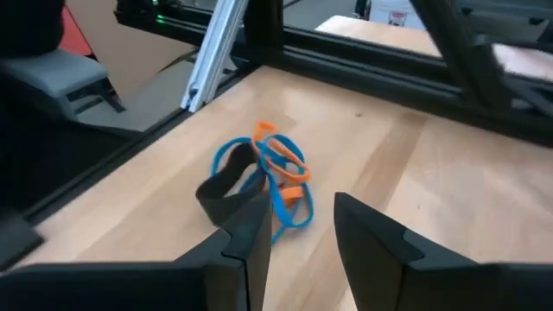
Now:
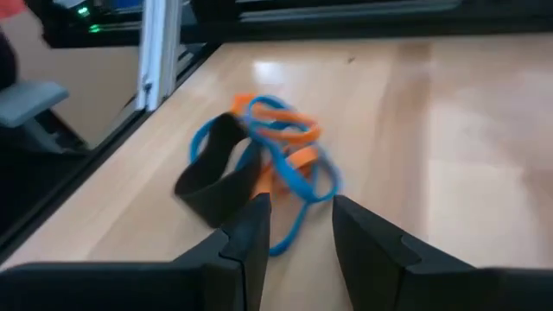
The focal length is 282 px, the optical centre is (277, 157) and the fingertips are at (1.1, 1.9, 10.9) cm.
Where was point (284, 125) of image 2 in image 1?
[287, 160]
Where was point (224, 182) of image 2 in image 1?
[229, 199]
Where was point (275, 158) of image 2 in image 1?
[271, 187]
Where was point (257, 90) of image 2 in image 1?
[278, 119]
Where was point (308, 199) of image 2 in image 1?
[286, 224]
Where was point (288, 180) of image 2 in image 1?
[277, 208]
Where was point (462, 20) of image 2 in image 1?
[456, 108]
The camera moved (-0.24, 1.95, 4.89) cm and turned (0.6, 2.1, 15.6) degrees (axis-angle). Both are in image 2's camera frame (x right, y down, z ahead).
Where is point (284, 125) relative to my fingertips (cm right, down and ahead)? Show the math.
Match in image 1: (287, 160)
Lens distortion: small
Corrected for the turn = (287, 160) rotated by (-0.6, -2.1, -15.6) degrees = (278, 162)
Disparity in y = 162 − 125 = 37 px
Pixels from centre = 162 − 157 = 5 px
Depth = (focal length × move down − pixels from centre × move ahead) ÷ disparity = (282 × 1.95 − 5 × 4.89) ÷ 37 = (549.9 − 24.45) ÷ 37 = 525.45 ÷ 37 = 14.2 cm
Right of the camera = (x − centre x) × depth ÷ focal length = (284 − 277) × 14.2 ÷ 282 = 0.4 cm
Down from the camera = (y − centre y) × depth ÷ focal length = (125 − 157) × 14.2 ÷ 282 = -1.6 cm
From the fingertips = (right, down, depth) − fingertips = (0.4, -1.6, 14.2) − (1.1, 1.9, 10.9) = (-0.7, -3.5, 3.3) cm
Between the fingers? no
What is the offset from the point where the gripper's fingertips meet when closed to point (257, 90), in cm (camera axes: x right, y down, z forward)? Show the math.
Match in image 1: (278, 119)
Lens distortion: small
Corrected for the turn = (278, 119) rotated by (-0.6, -2.1, -15.6) degrees = (258, 124)
Disparity in y = 124 − 90 = 34 px
Pixels from centre = 124 − 157 = -33 px
Depth = (focal length × move down − pixels from centre × move ahead) ÷ disparity = (282 × 1.95 − (-33) × 4.89) ÷ 34 = (549.9 − (-161.37)) ÷ 34 = 711.27 ÷ 34 = 20.9 cm
Right of the camera = (x − centre x) × depth ÷ focal length = (257 − 277) × 20.9 ÷ 282 = -1.5 cm
Down from the camera = (y − centre y) × depth ÷ focal length = (90 − 157) × 20.9 ÷ 282 = -5.0 cm
From the fingertips = (right, down, depth) − fingertips = (-1.5, -5.0, 20.9) − (1.1, 1.9, 10.9) = (-2.6, -6.9, 10.0) cm
Between the fingers? no
